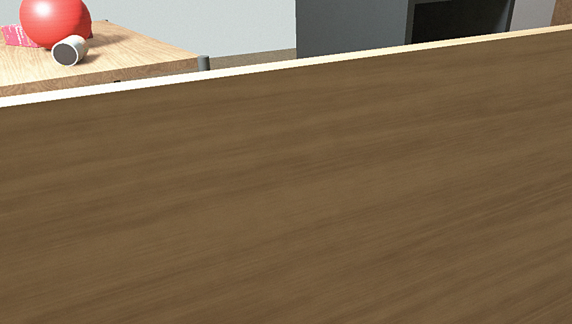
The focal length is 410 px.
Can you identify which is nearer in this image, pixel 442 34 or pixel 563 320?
pixel 563 320

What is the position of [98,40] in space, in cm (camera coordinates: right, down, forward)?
(-27.5, -17.8, 60.6)

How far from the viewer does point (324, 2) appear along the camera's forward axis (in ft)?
2.429

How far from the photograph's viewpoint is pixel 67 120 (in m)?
0.222

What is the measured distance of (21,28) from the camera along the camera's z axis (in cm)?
56.4

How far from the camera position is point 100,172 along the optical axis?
0.788ft

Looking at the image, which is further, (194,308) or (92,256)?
(194,308)

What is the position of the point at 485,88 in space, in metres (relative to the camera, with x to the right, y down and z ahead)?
(0.170, -0.063, 0.351)

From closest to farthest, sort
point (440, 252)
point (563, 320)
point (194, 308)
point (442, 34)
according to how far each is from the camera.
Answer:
point (194, 308) → point (440, 252) → point (563, 320) → point (442, 34)

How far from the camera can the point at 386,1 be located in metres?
0.616

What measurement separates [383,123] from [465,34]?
1.920ft

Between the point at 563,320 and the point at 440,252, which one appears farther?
the point at 563,320

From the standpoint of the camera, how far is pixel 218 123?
0.852 feet

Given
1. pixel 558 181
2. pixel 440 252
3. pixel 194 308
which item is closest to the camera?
pixel 194 308

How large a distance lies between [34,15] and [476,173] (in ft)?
1.724

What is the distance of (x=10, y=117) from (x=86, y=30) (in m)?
0.371

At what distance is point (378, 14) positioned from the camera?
2.089 ft

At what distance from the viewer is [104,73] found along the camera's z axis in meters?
0.422

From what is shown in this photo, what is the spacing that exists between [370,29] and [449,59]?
14.25 inches

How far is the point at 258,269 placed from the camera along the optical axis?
32.0 cm

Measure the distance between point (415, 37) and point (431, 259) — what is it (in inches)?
24.40

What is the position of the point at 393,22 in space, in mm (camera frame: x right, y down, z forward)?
(160, -208, 614)

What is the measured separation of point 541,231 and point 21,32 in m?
0.718
